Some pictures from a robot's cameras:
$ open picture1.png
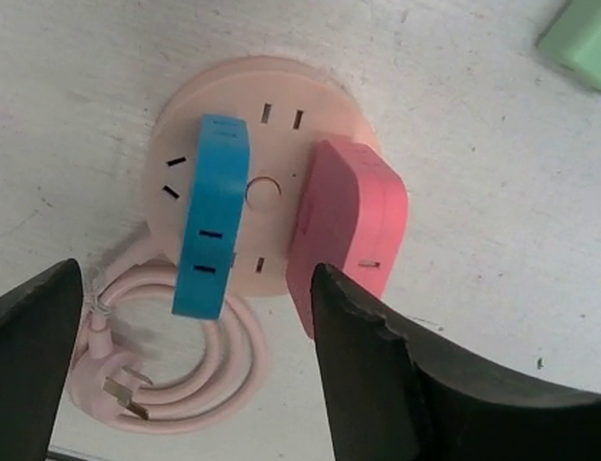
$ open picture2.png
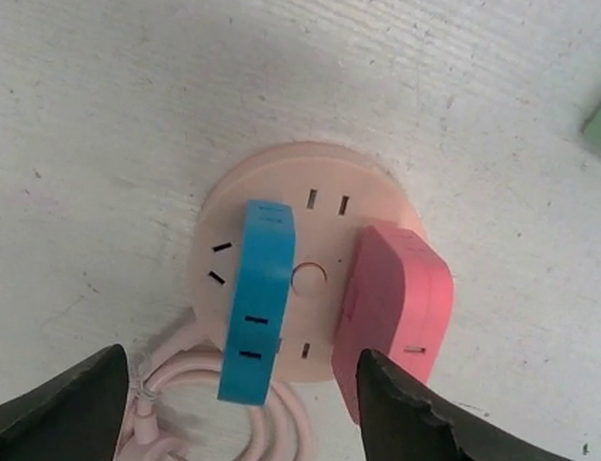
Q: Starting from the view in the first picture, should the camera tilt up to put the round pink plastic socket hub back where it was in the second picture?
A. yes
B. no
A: A.
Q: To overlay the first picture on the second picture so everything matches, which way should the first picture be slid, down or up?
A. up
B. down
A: B.
